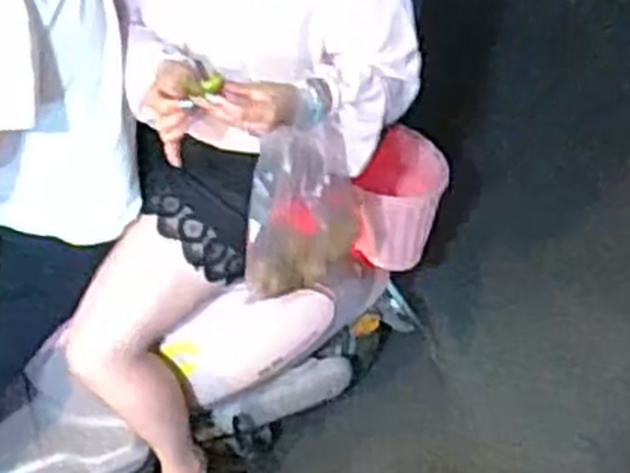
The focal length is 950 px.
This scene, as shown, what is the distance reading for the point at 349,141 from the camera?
1.319 m

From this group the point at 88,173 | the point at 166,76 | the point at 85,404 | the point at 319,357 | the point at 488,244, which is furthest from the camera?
the point at 488,244

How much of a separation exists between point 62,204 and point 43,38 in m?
0.264

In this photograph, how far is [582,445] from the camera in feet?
6.782

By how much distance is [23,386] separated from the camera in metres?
1.698

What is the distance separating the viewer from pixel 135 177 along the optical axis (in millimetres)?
1444

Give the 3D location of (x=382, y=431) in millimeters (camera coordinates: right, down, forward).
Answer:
(145, 416, 1994)

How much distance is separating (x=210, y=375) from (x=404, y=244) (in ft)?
1.486

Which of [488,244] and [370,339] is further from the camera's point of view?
[488,244]

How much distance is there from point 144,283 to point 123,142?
0.728 ft

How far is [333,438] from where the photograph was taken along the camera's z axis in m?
1.974

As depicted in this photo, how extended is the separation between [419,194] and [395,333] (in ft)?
1.154

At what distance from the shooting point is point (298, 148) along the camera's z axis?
1.277m

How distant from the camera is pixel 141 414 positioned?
1579 mm

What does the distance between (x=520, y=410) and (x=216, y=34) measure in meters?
1.191

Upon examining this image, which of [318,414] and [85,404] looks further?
[318,414]

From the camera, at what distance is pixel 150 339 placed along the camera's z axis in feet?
4.964

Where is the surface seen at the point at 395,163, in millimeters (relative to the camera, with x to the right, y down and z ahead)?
(158, -142, 1875)

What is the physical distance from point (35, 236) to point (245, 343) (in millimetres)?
510

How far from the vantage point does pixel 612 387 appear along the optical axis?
213.7 centimetres

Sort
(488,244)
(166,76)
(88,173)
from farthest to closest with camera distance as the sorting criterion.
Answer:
1. (488,244)
2. (88,173)
3. (166,76)

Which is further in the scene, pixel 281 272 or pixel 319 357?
pixel 319 357

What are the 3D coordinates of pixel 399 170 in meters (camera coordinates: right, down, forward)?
(0.167, -0.130, 1.877)
